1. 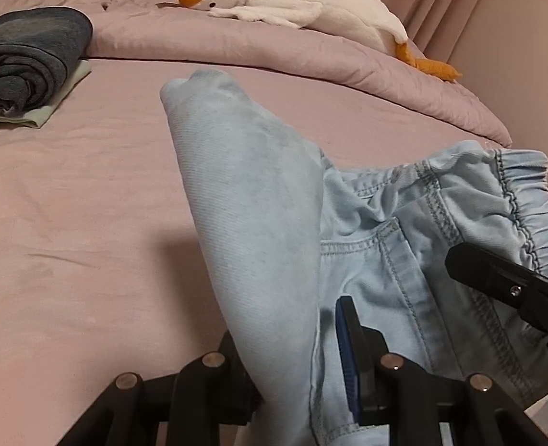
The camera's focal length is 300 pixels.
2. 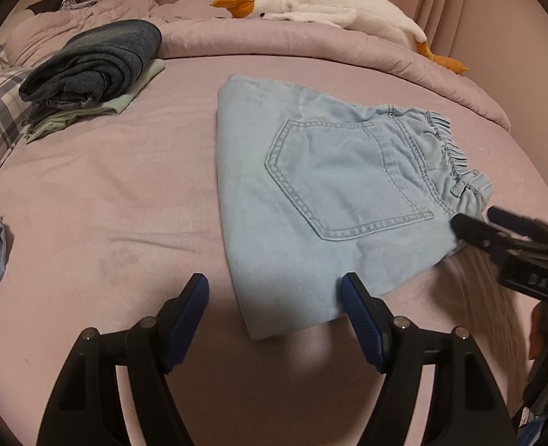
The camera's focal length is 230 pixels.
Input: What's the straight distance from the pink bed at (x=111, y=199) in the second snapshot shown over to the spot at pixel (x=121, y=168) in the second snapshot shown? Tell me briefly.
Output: About 36 millimetres, straight-line.
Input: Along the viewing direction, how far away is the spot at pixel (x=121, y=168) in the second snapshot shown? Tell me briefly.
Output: About 157 millimetres.
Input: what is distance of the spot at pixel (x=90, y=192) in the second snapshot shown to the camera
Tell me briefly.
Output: Looks like 139 millimetres.
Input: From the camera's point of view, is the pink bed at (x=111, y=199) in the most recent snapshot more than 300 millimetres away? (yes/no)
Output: no
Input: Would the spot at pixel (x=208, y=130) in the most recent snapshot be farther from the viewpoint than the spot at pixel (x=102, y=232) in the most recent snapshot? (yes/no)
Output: yes
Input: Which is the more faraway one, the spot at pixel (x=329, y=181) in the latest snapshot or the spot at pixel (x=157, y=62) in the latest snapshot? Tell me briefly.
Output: Probably the spot at pixel (x=157, y=62) in the latest snapshot.
